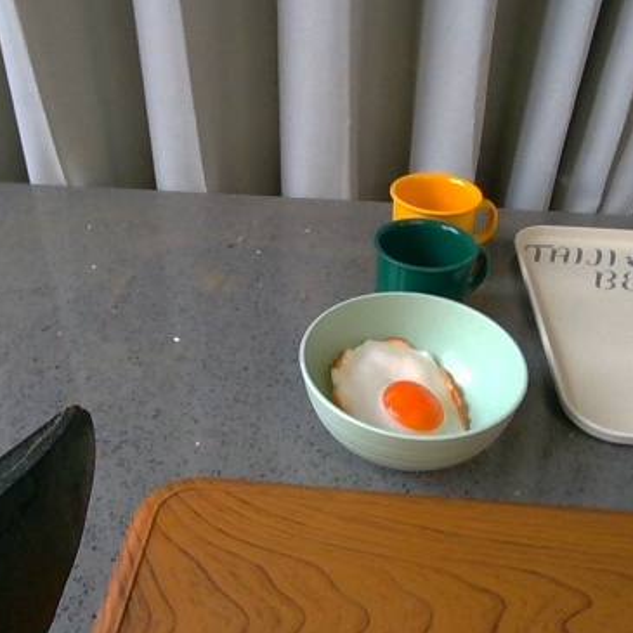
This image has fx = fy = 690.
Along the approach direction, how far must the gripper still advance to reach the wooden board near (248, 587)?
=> About 12.8 centimetres
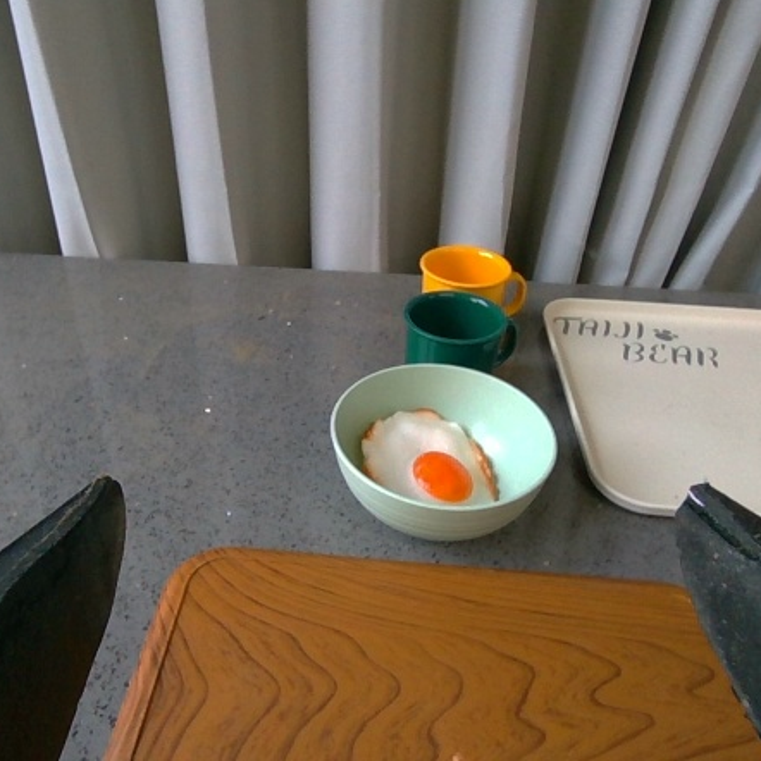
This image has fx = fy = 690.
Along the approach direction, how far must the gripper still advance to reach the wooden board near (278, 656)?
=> About 12.8 centimetres
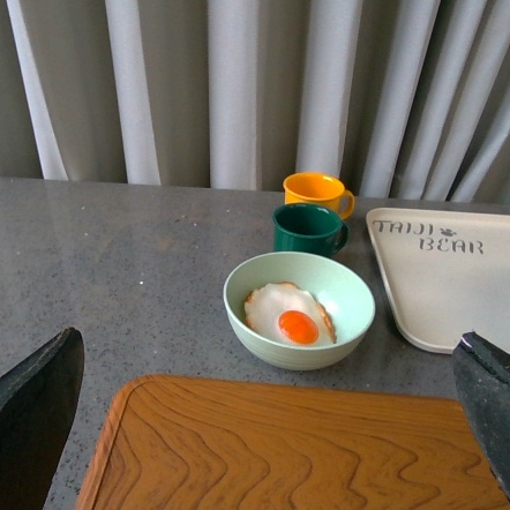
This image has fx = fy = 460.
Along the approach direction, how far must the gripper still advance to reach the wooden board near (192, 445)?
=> About 12.9 centimetres
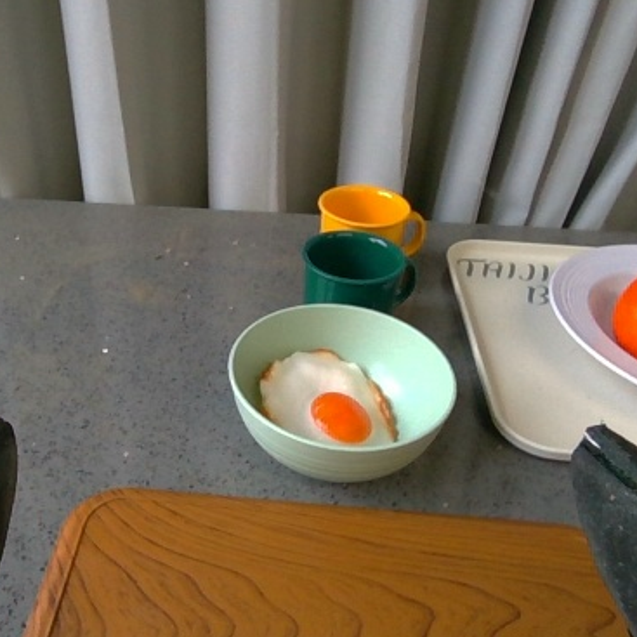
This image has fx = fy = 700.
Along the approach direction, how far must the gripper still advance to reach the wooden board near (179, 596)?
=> About 13.0 centimetres
